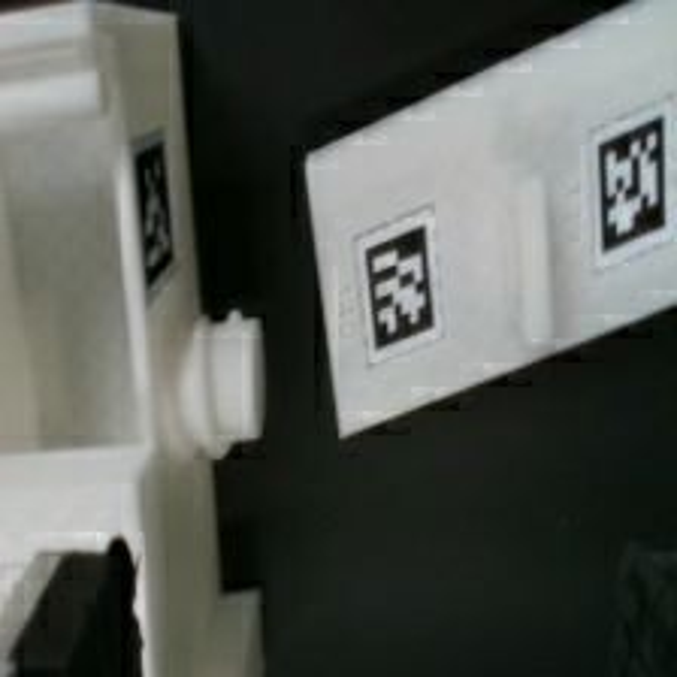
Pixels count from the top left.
Along the camera's viewing axis, the round white peg is 13.4 cm out.
The width of the round white peg is 2.2 cm.
Measured from the camera, the flat marker board is 15.4 cm away.
The real-world distance between the flat marker board at (485,258) and the round white peg at (228,379) is approximately 8.3 cm.
